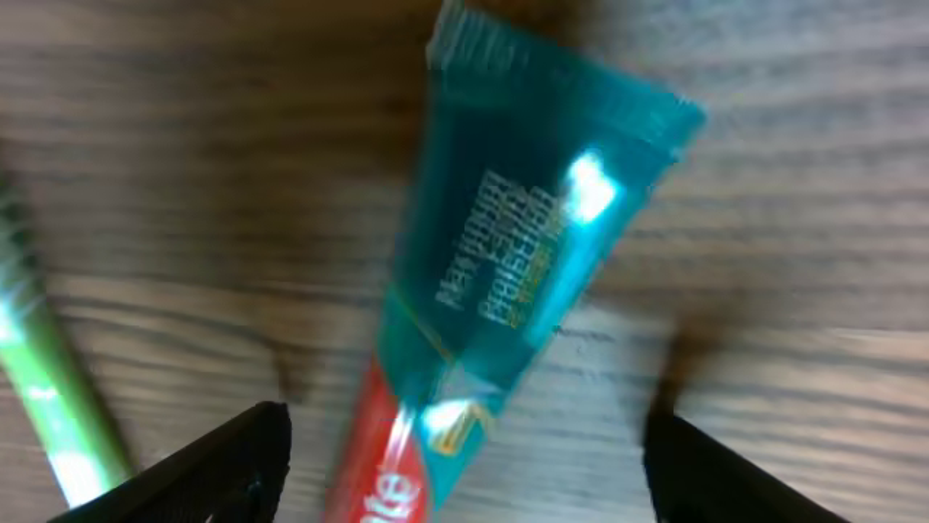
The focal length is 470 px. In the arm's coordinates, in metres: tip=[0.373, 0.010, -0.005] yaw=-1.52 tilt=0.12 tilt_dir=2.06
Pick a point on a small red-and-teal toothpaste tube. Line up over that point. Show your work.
Small red-and-teal toothpaste tube: at (556, 137)
Going straight down, the gripper lands at: (461, 429)
Gap right in the picture ≈ 0.013 m
Gap up in the picture ≈ 0.060 m
Picture right, in the arm's axes = (cos(yaw), sin(yaw)) = (cos(-1.52), sin(-1.52)) = (0.051, -0.999)
Picture up, in the arm's axes = (-sin(yaw), cos(yaw)) = (0.999, 0.051)
Move = gap right × picture right + gap up × picture up = 0.013 × (0.051, -0.999) + 0.060 × (0.999, 0.051) = (0.061, -0.010) m
New position = tip + move = (0.373, 0.010) + (0.061, -0.010) = (0.434, 0.000) m
Distance to move = √(0.061² + (-0.010)²) = 0.062 m
Lined up already (within 0.02 m)? 0.062 ≥ 0.02, so no
